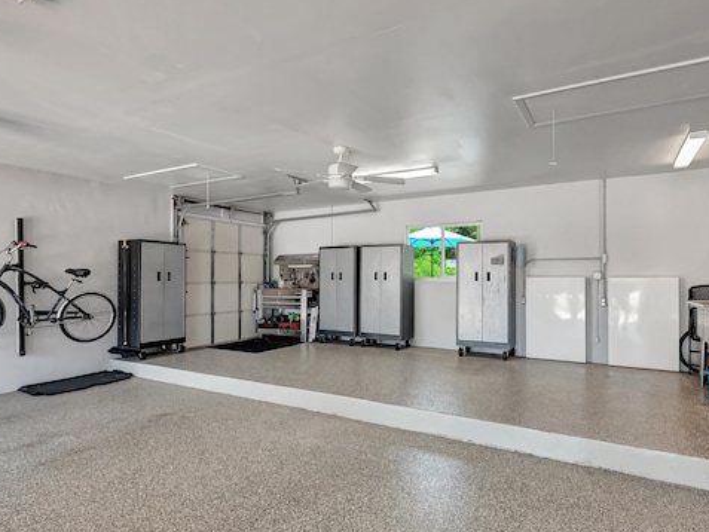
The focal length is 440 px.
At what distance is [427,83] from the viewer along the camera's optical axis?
10.3 feet

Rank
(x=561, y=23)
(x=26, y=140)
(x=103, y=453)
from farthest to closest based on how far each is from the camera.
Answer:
(x=26, y=140) → (x=103, y=453) → (x=561, y=23)

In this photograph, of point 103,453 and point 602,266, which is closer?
point 103,453

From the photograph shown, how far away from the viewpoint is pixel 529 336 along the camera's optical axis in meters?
6.16

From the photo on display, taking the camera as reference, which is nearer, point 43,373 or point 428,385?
point 428,385

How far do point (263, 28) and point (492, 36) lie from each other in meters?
1.30

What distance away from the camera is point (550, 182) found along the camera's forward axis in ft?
20.1

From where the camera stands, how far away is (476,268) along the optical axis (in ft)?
21.1

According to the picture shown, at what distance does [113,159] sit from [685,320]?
23.8 ft

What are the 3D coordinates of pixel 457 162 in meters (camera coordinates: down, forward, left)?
(-1.22, 5.16, -1.23)

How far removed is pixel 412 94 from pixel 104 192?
199 inches

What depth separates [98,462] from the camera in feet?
10.7

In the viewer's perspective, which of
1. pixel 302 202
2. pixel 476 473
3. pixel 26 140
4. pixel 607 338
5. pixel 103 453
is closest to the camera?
pixel 476 473

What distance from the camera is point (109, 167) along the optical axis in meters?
5.65

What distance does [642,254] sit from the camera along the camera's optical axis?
5.58 m

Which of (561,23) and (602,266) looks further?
(602,266)

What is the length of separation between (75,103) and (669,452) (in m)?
5.08

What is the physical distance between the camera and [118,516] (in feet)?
8.23

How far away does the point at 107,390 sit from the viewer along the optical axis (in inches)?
212

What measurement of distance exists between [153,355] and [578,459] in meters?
5.81

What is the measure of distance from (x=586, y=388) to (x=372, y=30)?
400 centimetres

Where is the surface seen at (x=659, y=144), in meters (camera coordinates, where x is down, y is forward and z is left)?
(-1.25, 4.36, -3.16)

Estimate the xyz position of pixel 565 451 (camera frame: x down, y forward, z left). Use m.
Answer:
(1.37, 3.08, -1.57)
